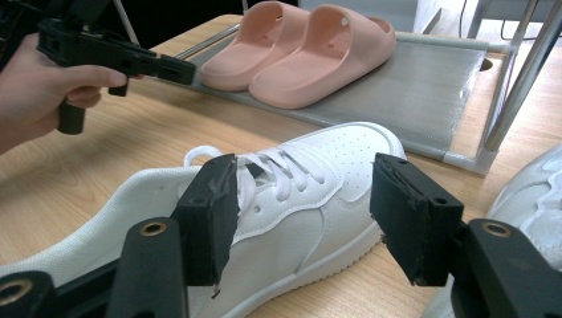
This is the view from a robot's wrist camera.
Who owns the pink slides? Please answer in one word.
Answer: Unknown
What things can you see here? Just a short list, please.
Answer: White shoes, pink slides, a rack, a hand, a black device, gripper jaws
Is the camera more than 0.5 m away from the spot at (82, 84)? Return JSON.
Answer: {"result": false}
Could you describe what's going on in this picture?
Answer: A black gripper is positioned around a white lace-up shoe on a wood-grain surface. Behind it, a pair of pink slides sits on a low rack with metal bars, and part of another pale shoe shows at the right edge. At the upper left, a hand holds a black device.
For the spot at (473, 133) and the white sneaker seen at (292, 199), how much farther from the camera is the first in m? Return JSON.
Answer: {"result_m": 0.134}
